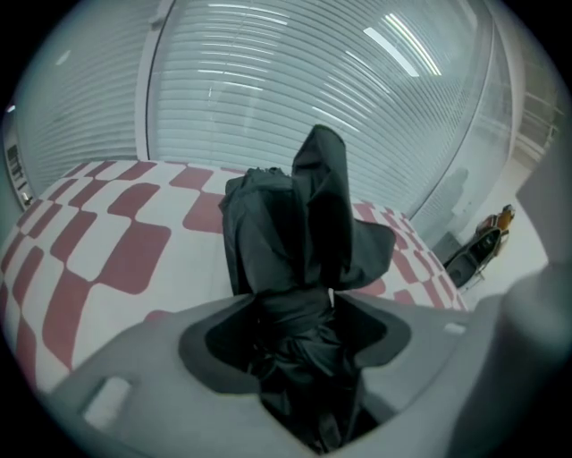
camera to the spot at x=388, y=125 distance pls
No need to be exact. 328 millimetres
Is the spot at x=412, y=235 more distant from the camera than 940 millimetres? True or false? false
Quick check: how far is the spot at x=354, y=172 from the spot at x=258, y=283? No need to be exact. 488 millimetres
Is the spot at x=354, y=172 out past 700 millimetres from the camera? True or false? false
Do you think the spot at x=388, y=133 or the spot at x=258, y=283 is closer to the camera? the spot at x=258, y=283
